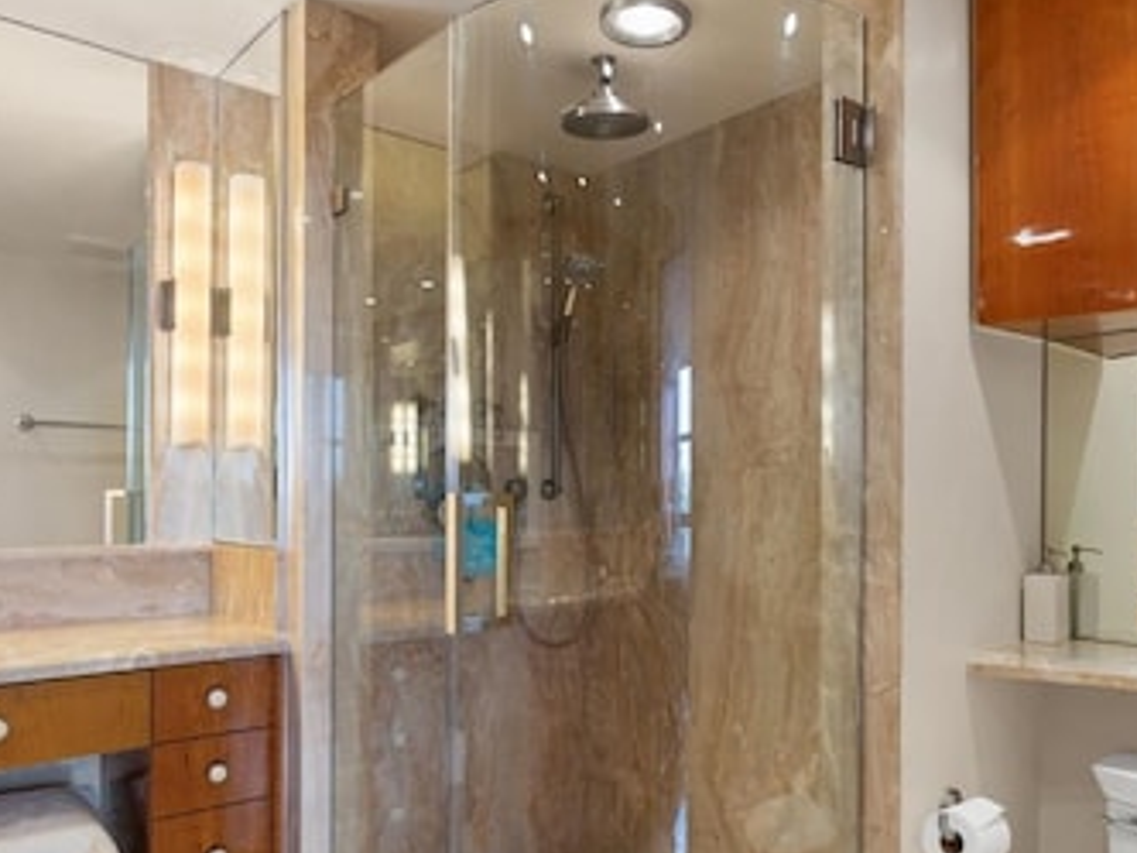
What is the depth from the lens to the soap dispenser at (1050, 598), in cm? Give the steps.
Edge pixels: (1048, 560), (1048, 646)
True size parallel to the image plane ≈ 17.7 cm
Size in the image = 646 − 560 = 86 px
Focal length ≈ 960 px
Depth = focal length × true size ÷ size in the image = 960 × 17.7 ÷ 86 = 197.6 cm
